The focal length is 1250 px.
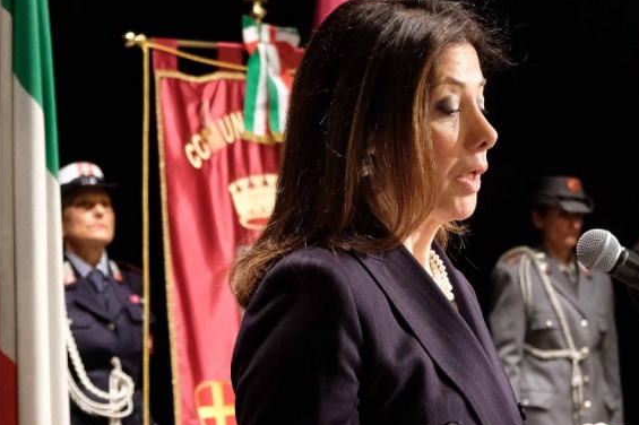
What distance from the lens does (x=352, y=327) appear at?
3.99 feet

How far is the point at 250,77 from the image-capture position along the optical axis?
393 centimetres

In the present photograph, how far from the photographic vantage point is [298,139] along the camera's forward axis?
1406 mm

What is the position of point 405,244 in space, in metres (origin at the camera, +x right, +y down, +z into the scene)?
(0.10, 0.04, 1.41)

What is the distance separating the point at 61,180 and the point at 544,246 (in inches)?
68.1

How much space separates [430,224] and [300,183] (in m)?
0.16

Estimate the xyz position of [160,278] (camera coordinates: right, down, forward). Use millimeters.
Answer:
(-634, 265, 5042)

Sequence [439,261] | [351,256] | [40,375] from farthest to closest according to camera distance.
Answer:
[40,375] → [439,261] → [351,256]

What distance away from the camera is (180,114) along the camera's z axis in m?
3.92

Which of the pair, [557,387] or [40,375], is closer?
[40,375]

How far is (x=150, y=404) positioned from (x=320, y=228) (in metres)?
3.77

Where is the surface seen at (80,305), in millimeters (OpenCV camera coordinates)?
(-779, 306, 4153)

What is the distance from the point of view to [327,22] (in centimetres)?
143

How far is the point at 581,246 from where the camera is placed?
1.58m

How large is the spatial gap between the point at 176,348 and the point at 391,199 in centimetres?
255

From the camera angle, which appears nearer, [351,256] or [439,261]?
[351,256]

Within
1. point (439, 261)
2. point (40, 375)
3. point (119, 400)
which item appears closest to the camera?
point (439, 261)

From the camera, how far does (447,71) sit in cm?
138

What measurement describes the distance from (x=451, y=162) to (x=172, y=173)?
100 inches

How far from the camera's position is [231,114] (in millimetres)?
3949

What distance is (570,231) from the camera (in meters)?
4.51

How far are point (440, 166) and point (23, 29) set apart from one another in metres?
1.81

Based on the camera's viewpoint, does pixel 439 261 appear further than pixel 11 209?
No
